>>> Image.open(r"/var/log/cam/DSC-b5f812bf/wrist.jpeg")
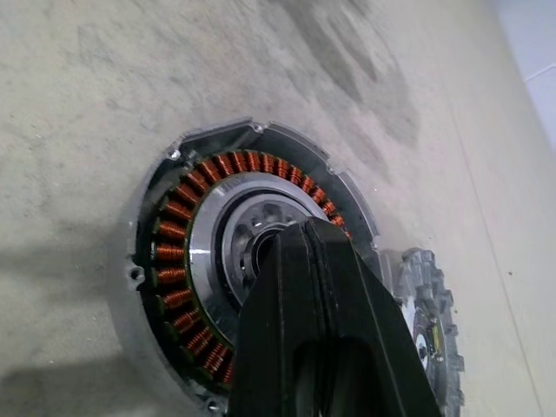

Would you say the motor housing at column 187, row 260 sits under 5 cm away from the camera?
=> no
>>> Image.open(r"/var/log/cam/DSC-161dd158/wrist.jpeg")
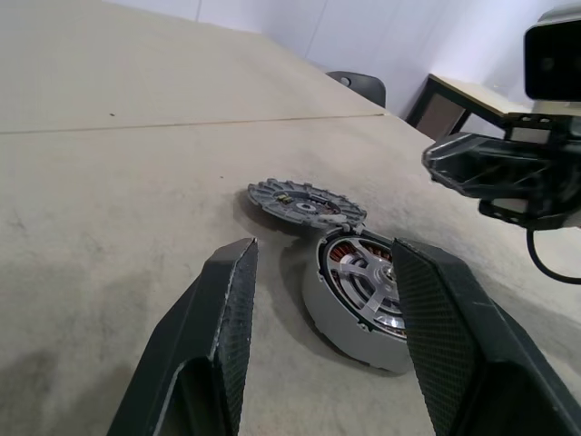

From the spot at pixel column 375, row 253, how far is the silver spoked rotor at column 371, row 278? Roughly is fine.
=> 3 cm
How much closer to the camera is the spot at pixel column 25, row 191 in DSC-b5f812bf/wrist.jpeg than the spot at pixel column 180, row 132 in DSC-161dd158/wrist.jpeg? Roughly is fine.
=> 21 cm
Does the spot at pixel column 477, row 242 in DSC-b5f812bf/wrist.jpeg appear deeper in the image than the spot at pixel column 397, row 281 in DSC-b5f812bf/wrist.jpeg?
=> yes
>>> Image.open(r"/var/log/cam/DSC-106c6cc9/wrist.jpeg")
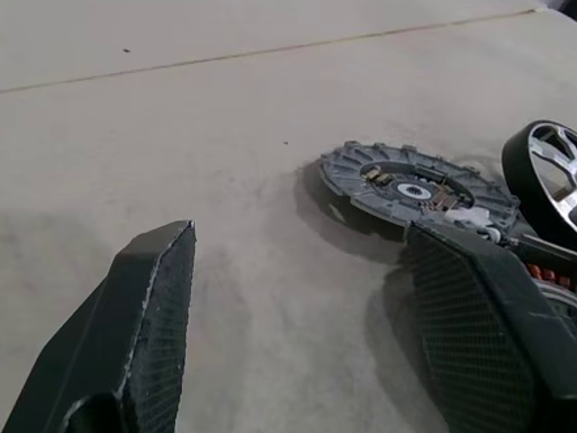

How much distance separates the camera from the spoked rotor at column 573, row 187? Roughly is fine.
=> 25 cm
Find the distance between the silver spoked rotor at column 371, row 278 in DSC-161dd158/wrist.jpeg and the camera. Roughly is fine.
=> 20 cm
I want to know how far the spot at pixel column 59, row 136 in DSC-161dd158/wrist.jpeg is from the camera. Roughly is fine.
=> 24 cm
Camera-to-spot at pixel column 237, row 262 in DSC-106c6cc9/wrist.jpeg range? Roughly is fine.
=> 19 cm
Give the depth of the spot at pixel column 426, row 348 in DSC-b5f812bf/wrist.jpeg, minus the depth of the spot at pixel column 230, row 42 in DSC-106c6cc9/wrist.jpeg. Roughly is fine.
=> -16 cm
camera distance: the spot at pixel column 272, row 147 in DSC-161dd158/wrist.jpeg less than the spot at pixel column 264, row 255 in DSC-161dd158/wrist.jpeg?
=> no
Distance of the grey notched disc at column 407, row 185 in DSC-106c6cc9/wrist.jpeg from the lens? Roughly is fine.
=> 24 cm
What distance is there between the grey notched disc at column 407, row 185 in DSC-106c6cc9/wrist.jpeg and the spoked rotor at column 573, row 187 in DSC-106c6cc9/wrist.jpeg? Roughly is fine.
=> 8 cm
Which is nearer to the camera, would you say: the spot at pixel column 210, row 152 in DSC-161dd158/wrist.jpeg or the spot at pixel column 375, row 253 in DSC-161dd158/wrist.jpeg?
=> the spot at pixel column 375, row 253 in DSC-161dd158/wrist.jpeg
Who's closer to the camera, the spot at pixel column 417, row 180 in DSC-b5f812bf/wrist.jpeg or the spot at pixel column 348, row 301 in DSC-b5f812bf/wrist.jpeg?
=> the spot at pixel column 348, row 301 in DSC-b5f812bf/wrist.jpeg
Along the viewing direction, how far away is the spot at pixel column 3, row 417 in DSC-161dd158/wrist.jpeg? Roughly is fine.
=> 11 cm
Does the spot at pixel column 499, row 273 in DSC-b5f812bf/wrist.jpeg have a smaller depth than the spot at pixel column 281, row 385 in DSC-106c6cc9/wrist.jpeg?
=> no
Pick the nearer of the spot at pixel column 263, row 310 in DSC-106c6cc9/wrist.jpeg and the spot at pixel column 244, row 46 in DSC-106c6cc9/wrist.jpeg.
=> the spot at pixel column 263, row 310 in DSC-106c6cc9/wrist.jpeg
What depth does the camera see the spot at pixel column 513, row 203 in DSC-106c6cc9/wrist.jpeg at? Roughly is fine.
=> 23 cm
